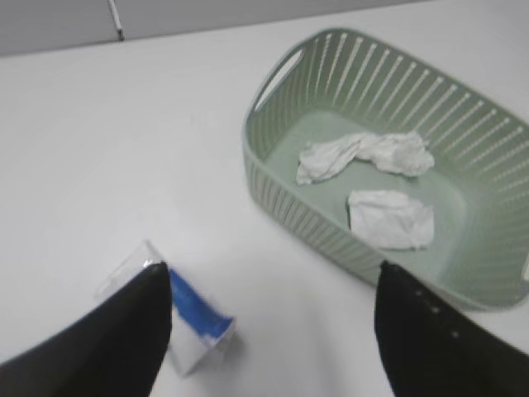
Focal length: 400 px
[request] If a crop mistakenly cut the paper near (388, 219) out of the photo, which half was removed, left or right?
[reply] Right.
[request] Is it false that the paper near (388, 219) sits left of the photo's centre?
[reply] Yes.
